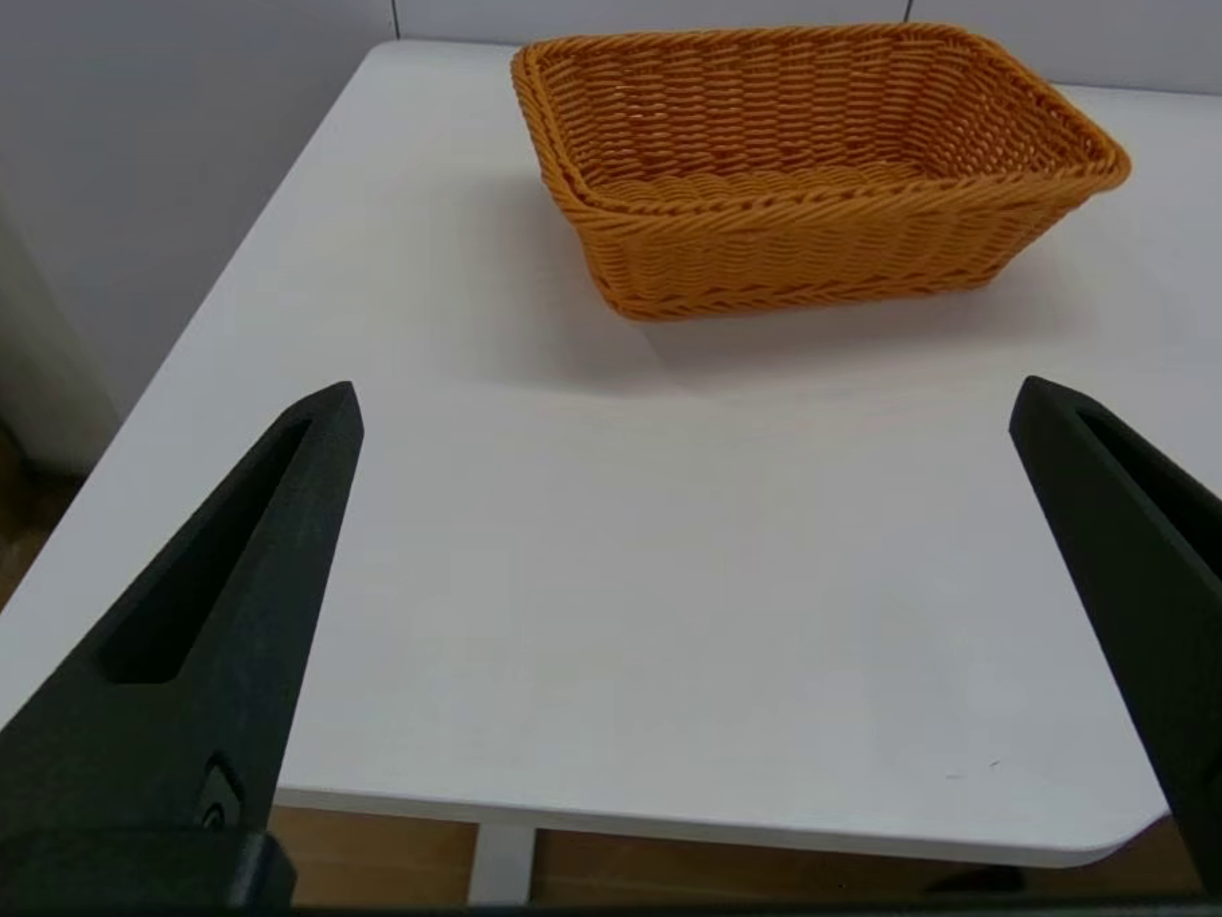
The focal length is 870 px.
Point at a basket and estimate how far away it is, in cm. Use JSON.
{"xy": [817, 163], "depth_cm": 58.3}
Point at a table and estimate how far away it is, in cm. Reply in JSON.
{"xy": [705, 552], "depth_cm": 36.6}
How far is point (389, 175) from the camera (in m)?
0.555
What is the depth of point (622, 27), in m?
0.690
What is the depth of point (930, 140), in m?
0.574
